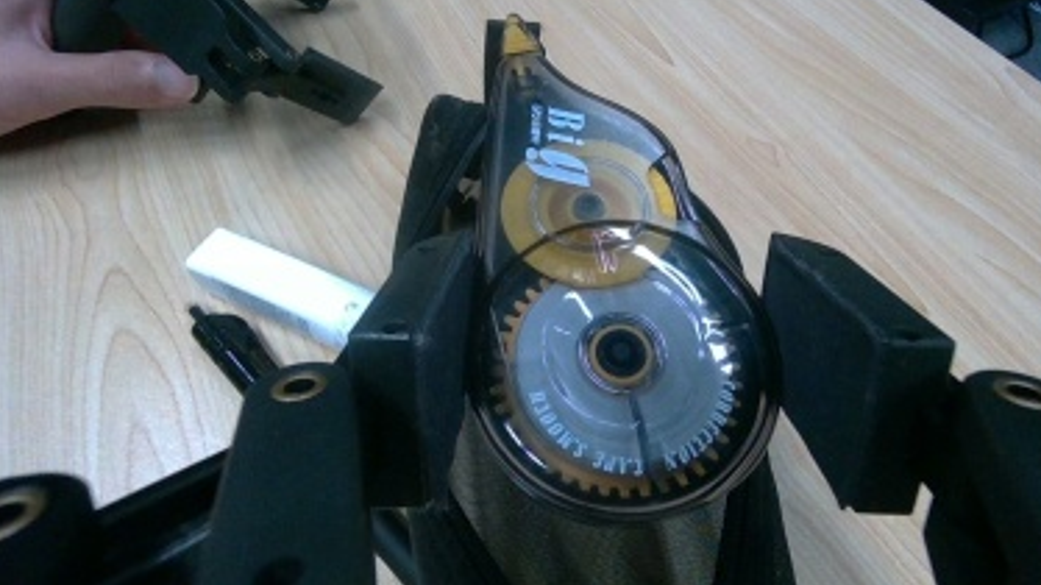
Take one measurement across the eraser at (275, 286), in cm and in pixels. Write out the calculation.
True size ≈ 2.1 cm
Opposite edges: (265, 312), (289, 256)
Apparent size = √((289 - 265)² + (312 - 256)²) = 61 px
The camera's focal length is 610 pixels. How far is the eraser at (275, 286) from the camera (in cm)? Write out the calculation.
Distance = focal length · true size / apparent size = 610 · 2.1 / 61 = 21.0 cm
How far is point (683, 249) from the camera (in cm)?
9.0
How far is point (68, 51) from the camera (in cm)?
24.3
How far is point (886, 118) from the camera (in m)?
0.32
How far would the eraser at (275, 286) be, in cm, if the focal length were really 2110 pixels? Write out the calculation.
Distance = focal length · true size / apparent size = 2110 · 2.1 / 61 = 72.6 cm
